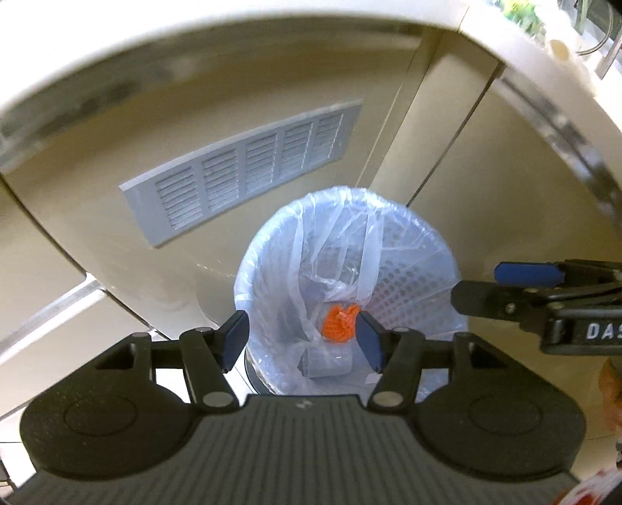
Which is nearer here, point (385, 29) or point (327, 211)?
point (385, 29)

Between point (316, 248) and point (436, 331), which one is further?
point (316, 248)

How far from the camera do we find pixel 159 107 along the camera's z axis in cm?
14.1

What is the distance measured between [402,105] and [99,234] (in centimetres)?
34.2

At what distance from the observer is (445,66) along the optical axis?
0.251 meters

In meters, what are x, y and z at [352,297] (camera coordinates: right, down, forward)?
(0.076, 0.078, 0.439)

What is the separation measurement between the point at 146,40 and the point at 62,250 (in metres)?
0.162

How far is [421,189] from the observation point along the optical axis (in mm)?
378

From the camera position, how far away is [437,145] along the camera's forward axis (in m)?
0.321

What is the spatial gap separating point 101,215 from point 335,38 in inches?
8.27

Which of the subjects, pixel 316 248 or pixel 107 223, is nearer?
pixel 107 223

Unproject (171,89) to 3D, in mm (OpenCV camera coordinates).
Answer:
(-75, -90, 136)

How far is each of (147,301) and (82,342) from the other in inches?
4.08

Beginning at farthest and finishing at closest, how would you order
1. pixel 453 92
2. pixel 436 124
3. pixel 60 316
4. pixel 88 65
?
1. pixel 436 124
2. pixel 453 92
3. pixel 60 316
4. pixel 88 65

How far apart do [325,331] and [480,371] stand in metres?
0.395

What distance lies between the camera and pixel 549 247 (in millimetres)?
239

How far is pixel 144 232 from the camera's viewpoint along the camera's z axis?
21.6 centimetres

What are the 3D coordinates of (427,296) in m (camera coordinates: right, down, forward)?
(0.155, 0.062, 0.334)

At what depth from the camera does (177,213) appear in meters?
0.227

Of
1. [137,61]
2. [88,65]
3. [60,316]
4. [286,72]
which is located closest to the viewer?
[88,65]

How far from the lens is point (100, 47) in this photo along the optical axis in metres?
0.073

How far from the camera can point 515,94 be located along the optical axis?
0.202 metres

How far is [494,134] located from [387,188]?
0.664ft
